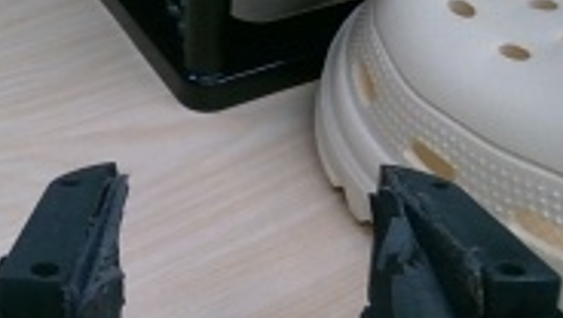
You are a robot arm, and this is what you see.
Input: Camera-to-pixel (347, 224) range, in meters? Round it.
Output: 0.22 meters.
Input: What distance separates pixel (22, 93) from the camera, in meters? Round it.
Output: 0.25 meters.
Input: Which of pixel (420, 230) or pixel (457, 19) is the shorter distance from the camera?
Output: Pixel (420, 230).
